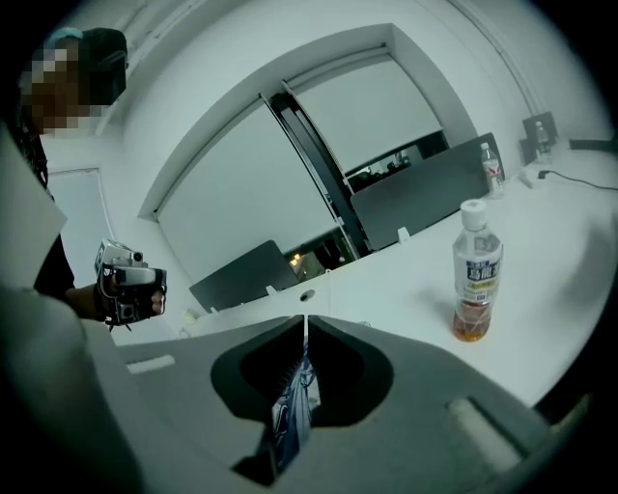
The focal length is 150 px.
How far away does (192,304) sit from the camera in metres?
0.995

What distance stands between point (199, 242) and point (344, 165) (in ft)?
3.493

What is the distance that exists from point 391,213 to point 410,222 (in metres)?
0.089

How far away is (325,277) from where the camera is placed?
1.980 feet

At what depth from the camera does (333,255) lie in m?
0.818

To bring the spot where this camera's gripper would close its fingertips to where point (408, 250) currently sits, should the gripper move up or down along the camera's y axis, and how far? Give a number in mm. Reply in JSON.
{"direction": "up", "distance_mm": 30}

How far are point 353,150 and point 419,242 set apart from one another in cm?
54.5

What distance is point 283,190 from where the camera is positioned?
0.724 m

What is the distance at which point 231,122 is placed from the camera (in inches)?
25.41

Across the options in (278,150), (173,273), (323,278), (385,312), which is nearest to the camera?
(385,312)

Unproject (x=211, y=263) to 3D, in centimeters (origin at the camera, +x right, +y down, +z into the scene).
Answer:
(-68.4, 14.6, 94.6)

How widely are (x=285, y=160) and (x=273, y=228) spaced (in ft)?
1.186

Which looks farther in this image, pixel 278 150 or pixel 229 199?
pixel 229 199

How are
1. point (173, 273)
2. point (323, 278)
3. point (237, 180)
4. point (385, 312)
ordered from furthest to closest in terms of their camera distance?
point (173, 273), point (237, 180), point (323, 278), point (385, 312)

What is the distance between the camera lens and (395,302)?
1.008 feet

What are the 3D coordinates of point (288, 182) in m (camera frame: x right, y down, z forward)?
(-0.094, -0.310, 0.710)

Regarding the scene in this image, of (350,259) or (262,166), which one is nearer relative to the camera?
(262,166)

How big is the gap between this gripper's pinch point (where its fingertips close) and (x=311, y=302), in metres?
0.420

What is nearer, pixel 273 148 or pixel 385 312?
pixel 385 312

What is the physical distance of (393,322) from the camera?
0.866 feet

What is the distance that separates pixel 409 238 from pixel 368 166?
0.460 meters

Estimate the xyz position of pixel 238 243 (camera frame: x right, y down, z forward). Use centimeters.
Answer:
(-41.8, 0.0, 85.7)

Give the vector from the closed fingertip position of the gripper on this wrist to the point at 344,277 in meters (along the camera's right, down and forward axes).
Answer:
(0.147, 0.073, 0.422)

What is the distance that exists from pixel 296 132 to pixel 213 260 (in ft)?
3.228

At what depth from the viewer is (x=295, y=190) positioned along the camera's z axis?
28.19 inches

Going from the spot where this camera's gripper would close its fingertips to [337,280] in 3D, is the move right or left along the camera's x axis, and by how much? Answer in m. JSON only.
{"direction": "right", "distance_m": 0.124}

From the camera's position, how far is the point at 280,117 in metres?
0.672
